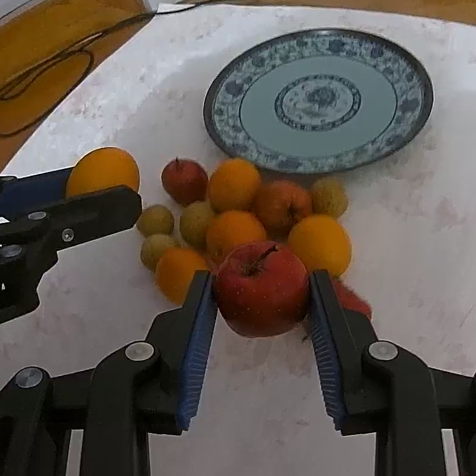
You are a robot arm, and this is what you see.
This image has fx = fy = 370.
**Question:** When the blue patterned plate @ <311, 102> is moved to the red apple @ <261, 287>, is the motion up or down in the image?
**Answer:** down

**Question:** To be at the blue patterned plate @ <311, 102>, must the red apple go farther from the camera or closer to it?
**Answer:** farther

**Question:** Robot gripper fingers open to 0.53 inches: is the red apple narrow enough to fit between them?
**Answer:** no

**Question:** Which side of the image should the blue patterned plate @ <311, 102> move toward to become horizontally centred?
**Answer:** left

